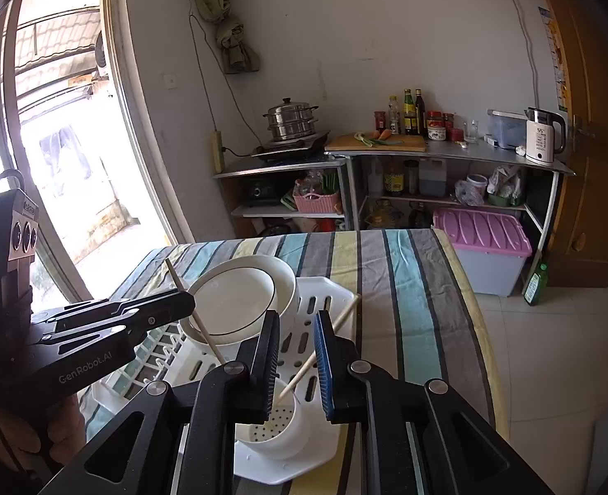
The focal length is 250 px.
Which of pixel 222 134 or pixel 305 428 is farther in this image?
pixel 222 134

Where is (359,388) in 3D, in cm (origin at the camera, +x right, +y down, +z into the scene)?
(1.8, 4.5, 7.1)

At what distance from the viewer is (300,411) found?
7.10 inches

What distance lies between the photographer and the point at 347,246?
47.6 cm

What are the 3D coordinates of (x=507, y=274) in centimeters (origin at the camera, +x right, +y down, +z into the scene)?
(99.9, 12.0, 94.2)

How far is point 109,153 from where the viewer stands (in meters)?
2.157

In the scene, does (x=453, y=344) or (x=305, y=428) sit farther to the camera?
(x=453, y=344)

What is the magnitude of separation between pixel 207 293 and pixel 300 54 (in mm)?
1494

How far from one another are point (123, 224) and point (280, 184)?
3.168 m

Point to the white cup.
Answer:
[274,430]

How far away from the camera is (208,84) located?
3.776ft

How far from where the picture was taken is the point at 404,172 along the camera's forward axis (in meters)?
1.280

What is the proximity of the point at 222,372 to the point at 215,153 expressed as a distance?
1.388 meters

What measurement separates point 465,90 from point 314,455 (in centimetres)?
156.2

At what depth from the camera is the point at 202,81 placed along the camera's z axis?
1.112m

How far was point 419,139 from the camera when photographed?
40.48 inches

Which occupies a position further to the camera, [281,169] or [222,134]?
[222,134]

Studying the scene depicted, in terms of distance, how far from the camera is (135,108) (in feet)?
2.885
